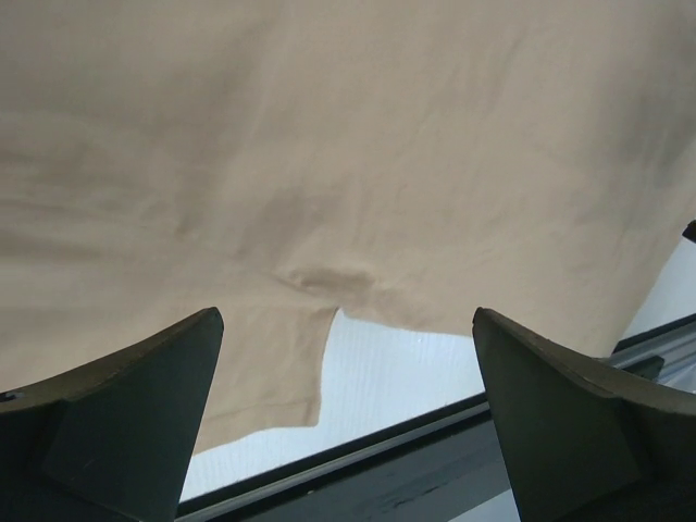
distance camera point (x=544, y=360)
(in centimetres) about 9.6 cm
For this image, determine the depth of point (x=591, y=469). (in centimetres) about 7.7 cm
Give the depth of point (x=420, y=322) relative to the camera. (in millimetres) about 310 mm
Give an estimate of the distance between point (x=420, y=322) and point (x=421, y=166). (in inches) about 4.5 in
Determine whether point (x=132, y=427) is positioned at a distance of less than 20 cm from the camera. yes
